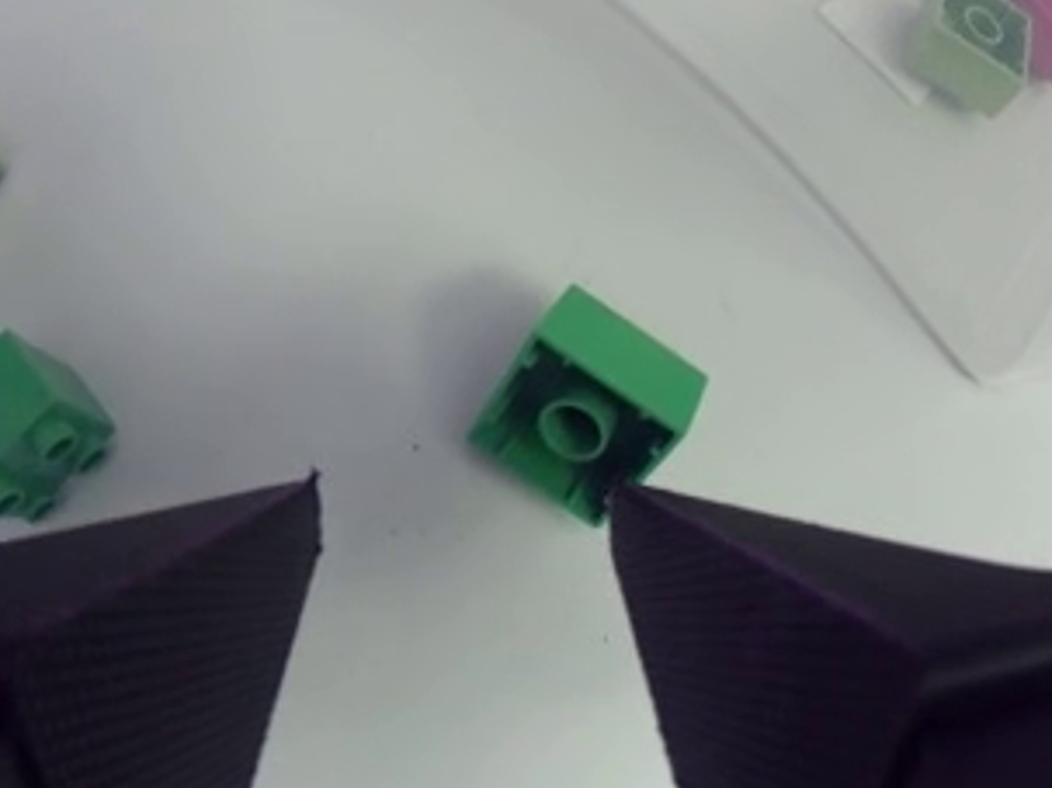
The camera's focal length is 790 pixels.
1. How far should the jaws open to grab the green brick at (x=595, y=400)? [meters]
Around 0.032 meters across.
